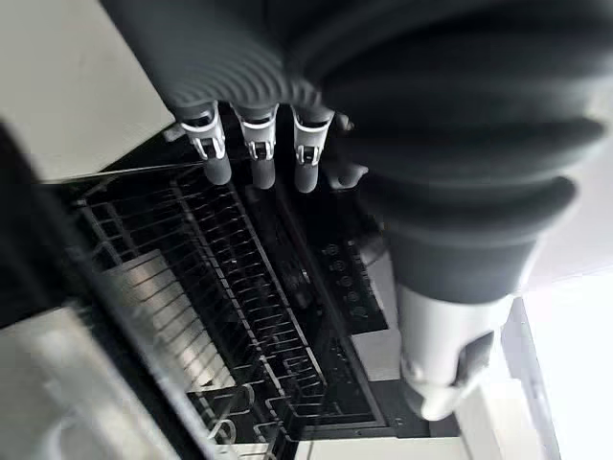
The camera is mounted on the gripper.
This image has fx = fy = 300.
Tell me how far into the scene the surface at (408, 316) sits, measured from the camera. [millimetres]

74 mm

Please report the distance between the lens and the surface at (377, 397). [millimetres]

455 mm

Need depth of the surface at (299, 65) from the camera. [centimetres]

6.1 cm

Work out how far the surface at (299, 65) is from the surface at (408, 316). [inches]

2.5 in

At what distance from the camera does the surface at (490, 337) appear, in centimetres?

6.9 cm

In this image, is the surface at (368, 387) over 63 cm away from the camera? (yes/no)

No

